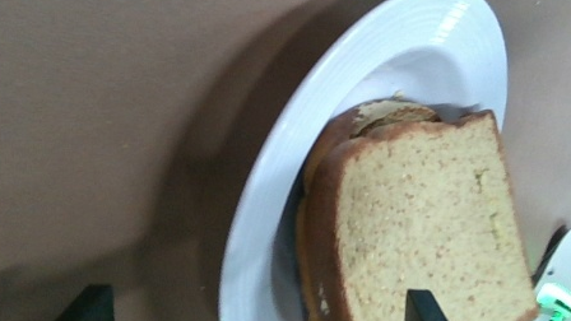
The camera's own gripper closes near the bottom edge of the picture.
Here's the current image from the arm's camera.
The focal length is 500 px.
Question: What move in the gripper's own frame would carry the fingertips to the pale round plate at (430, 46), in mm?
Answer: right 75, then up 95, then forward 75

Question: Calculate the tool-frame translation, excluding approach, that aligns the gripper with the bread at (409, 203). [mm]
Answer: right 63, then up 25

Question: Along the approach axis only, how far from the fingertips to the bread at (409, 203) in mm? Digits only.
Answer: 56

